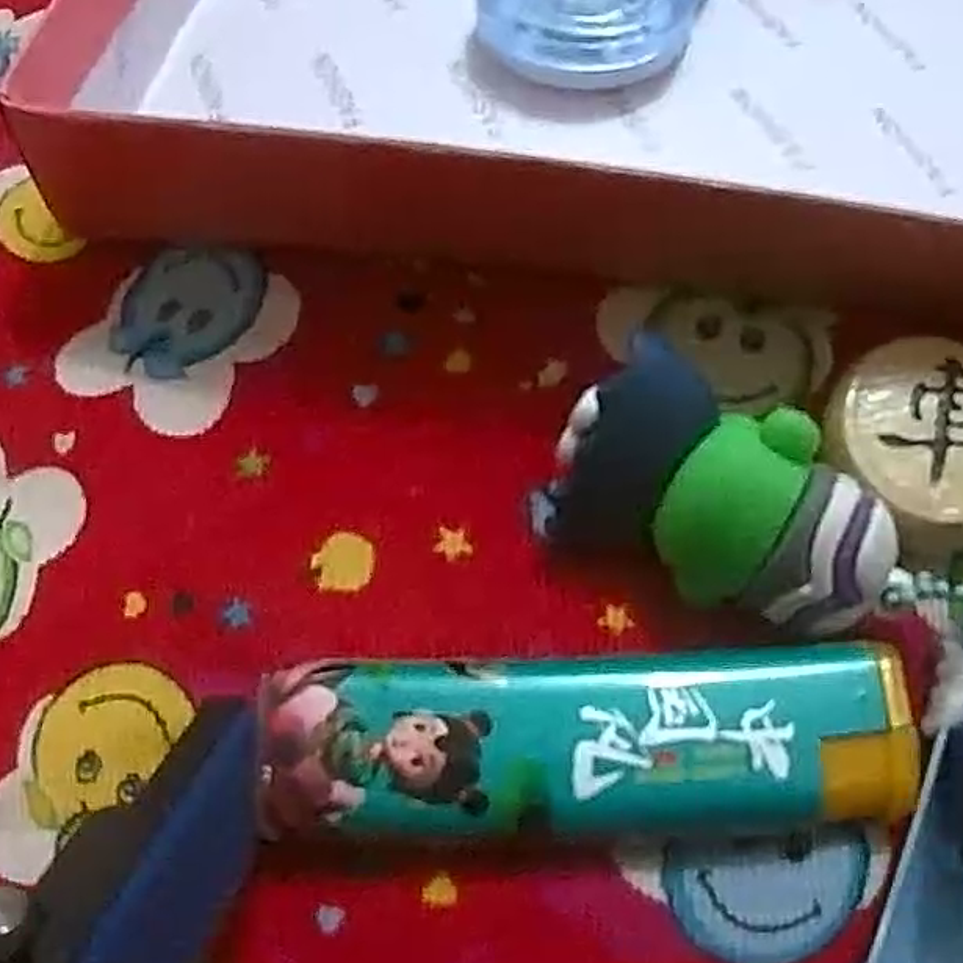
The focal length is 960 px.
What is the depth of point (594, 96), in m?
0.167
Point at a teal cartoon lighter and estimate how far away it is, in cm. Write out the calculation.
Location: (719, 742)
Endpoints: (586, 661), (593, 836)
Apparent span = sqrt((593 - 586)^2 + (836 - 661)^2) = 175 px
True span: about 2.1 cm
Distance = focal length * true span / apparent span = 960 * 2.1 / 175 = 11.5 cm
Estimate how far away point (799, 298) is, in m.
0.142
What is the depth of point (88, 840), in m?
0.080
